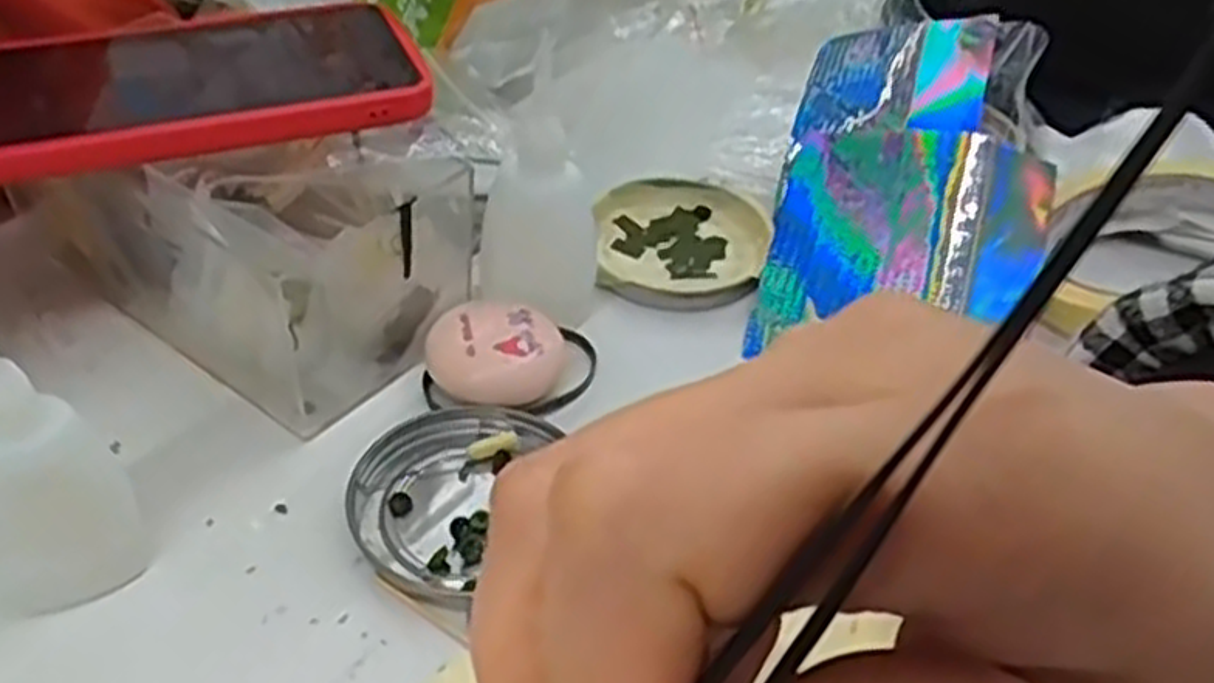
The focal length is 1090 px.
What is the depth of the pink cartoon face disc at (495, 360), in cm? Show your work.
Edges: (423, 353), (565, 354)
Physical size ≈ 5.1 cm
Size in the image = √((565 - 423)² + (354 - 353)²) = 142 px
Distance from the camera = focal length × physical size / size in the image = 1090 × 5.1 / 142 = 39.1 cm
